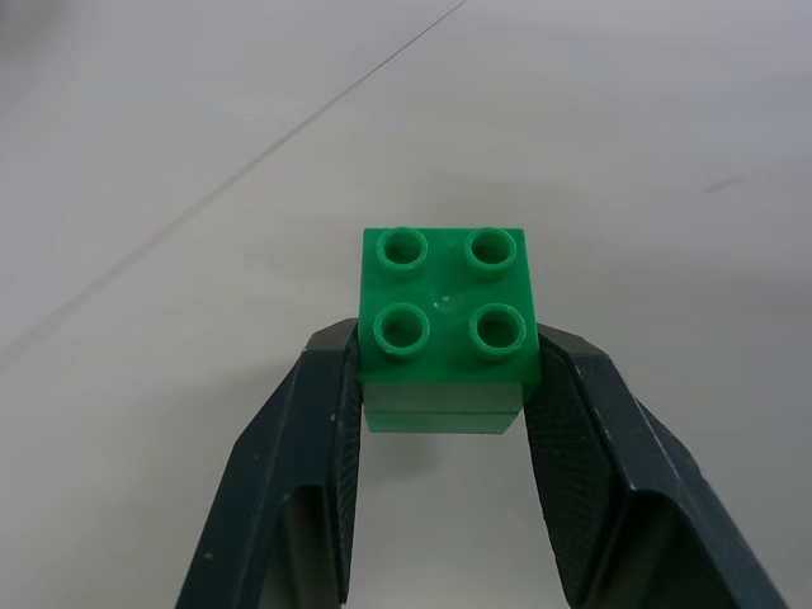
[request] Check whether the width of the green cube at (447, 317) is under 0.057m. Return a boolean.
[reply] True
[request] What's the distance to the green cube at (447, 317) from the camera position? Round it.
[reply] 0.09m
